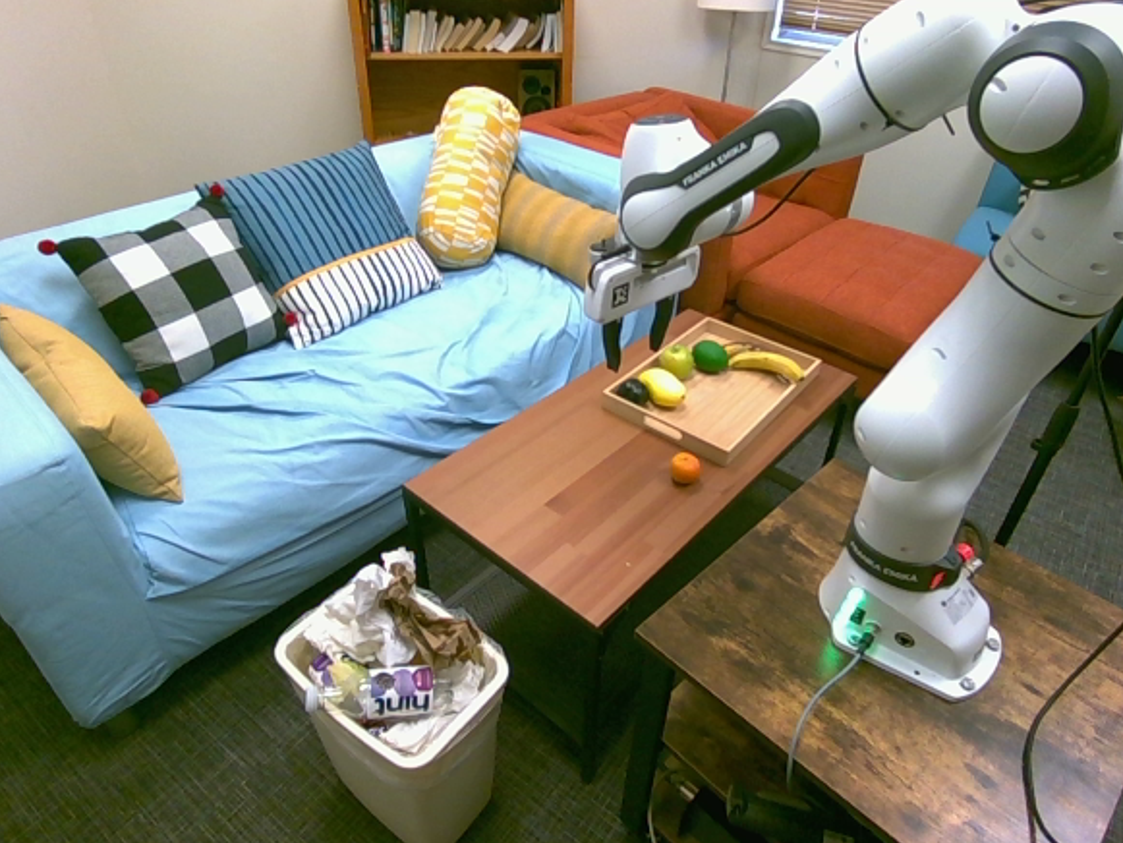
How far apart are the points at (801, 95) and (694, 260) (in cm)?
38.0
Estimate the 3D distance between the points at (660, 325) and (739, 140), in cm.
40.7
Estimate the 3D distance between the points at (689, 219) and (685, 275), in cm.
27.6
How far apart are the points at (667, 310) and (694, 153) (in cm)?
26.9
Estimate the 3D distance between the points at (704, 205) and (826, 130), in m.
0.141
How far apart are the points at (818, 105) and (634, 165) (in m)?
0.271
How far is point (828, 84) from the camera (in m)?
0.729
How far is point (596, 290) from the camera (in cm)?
101.8
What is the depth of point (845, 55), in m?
0.719
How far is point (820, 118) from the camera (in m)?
0.736
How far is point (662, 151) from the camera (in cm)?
93.9
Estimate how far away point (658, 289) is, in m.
1.086
